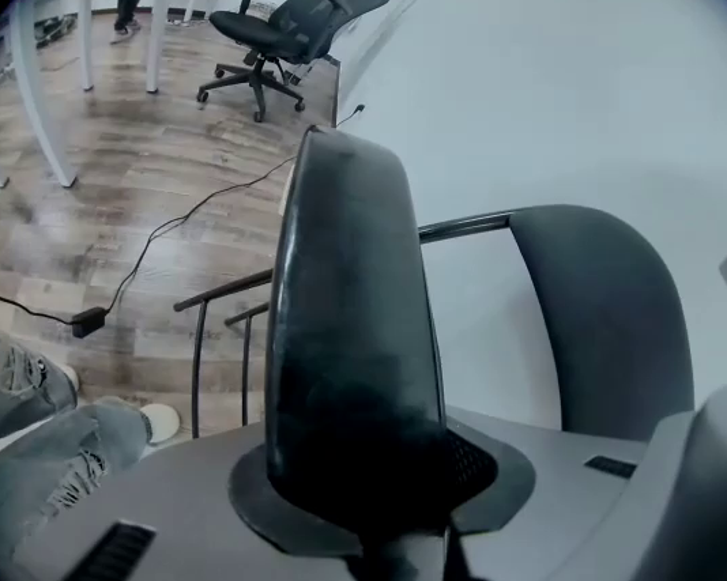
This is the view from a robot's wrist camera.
Input: Determine whether the spot at [436, 150] or the spot at [223, 165] is closer to the camera.
Output: spot at [436, 150]
